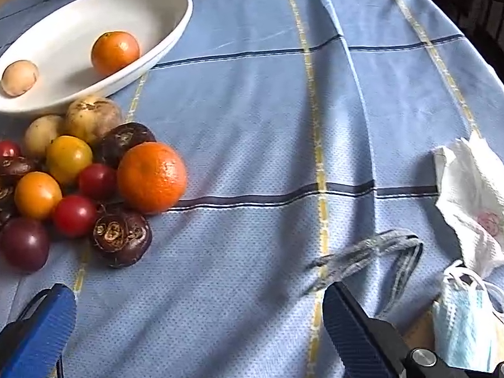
If you flipped this picture across its horizontal axis, on which side of the large orange at <152, 176> would the blue face mask at <467, 327> be: left or right?
right
Dragging the mouse pointer from the crumpled white tissue at <484, 204> to the large orange at <152, 176> in this image, which way would it move, left or right?
left
Which of the image's two halves, left or right, should you print if you want the crumpled white tissue at <484, 204> in the print?
right
